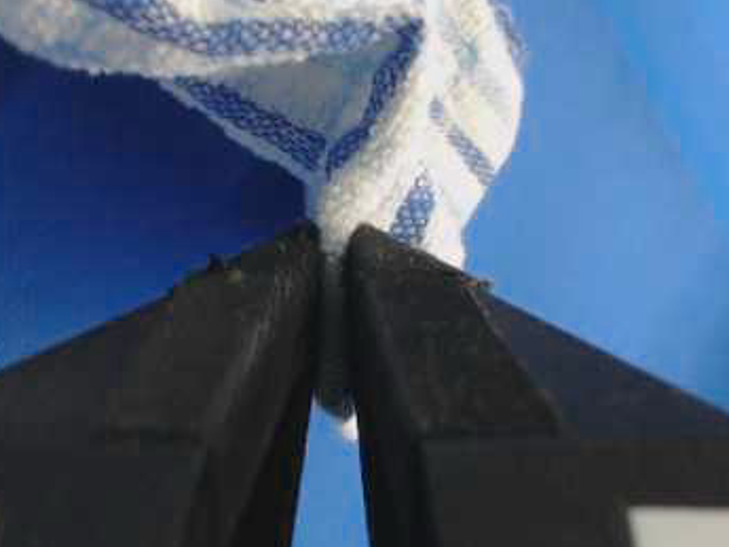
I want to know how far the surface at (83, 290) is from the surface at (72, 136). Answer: About 2.2 cm.
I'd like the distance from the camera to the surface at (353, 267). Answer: About 14.0 cm.
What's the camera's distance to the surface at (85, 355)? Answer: About 10.9 cm.
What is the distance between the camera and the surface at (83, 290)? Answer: About 19.1 cm.
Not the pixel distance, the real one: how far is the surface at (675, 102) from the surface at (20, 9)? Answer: About 20.4 cm.
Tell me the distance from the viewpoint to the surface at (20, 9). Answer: About 14.6 cm.
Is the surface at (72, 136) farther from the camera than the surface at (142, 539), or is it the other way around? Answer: The surface at (72, 136).
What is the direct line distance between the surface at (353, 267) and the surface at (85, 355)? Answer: About 3.8 cm.
